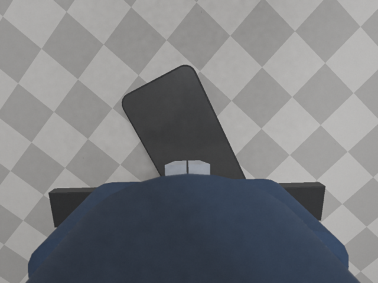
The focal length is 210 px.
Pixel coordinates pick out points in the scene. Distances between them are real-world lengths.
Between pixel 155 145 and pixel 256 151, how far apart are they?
101mm

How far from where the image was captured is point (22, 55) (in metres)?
0.190

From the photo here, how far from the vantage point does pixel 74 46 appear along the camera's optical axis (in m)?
0.188

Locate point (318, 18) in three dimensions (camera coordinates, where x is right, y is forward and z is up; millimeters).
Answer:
(114, 182, 109)

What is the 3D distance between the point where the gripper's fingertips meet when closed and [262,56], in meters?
0.125

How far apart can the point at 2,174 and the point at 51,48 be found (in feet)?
0.462

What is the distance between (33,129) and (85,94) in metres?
0.065

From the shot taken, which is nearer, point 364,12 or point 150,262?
point 150,262

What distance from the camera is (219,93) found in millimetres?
196

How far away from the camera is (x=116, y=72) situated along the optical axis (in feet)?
0.632

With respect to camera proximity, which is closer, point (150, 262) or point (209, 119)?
point (150, 262)

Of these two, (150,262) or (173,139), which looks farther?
(173,139)

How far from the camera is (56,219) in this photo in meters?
0.101

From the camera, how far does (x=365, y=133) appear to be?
7.99 inches

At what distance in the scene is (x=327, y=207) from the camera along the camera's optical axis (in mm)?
220

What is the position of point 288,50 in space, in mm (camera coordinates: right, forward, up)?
(90, 188, 83)

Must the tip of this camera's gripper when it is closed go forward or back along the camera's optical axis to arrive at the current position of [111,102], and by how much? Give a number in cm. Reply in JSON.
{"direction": "forward", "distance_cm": 4.3}

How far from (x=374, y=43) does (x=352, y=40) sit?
2.0cm

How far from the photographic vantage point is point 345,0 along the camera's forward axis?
179 millimetres

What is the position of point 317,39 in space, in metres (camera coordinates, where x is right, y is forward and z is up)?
(0.116, 0.185, 0.092)

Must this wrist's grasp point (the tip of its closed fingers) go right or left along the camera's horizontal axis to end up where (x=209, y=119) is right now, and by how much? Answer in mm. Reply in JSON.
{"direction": "right", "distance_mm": 20}

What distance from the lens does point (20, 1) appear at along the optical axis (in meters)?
0.181

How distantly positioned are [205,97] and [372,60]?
0.514ft

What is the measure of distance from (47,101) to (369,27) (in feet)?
0.999

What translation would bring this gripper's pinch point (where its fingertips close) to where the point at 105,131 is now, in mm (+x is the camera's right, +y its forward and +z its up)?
(-82, 49, 31)
